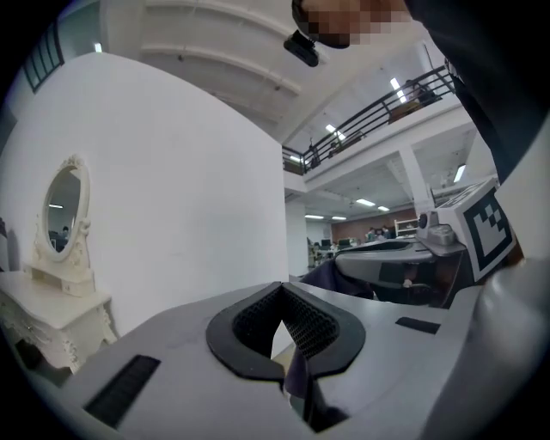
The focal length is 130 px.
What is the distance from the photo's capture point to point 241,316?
6.2cm

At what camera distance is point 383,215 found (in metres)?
2.946

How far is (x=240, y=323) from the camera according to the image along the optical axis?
60 mm

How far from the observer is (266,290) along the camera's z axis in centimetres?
9.0

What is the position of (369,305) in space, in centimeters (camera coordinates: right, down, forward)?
(5.5, 5.3, 6.1)

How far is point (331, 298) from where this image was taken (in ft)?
0.248

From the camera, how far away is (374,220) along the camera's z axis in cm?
305.3

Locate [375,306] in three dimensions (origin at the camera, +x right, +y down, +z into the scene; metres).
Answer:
(0.058, 0.052, 0.058)

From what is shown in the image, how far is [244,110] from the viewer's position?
4.828 ft

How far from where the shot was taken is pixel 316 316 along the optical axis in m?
0.066

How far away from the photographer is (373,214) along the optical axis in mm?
3101
